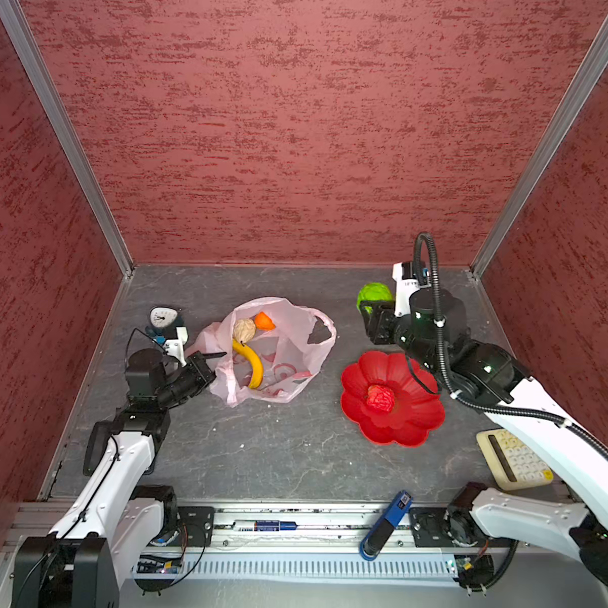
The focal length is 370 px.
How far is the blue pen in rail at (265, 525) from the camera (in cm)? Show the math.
Opposite edges: (233, 525), (297, 525)
Actual size ≈ 13.1 cm
Size in the image = 297 − 233 = 64 px
Distance from the camera = focal length × actual size ÷ size in the image = 370 × 13.1 ÷ 64 = 75.7 cm
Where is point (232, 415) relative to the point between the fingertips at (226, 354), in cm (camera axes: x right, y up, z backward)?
0.1, -16.4, -9.4
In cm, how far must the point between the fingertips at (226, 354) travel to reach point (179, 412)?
22.3
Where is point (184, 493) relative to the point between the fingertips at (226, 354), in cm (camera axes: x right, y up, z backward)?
-8.7, -29.9, 1.8
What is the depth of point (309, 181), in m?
1.012
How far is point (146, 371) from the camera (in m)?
0.616
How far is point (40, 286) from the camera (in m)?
0.839
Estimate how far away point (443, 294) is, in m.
0.510
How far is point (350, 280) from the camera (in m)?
1.209
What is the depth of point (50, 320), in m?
0.875
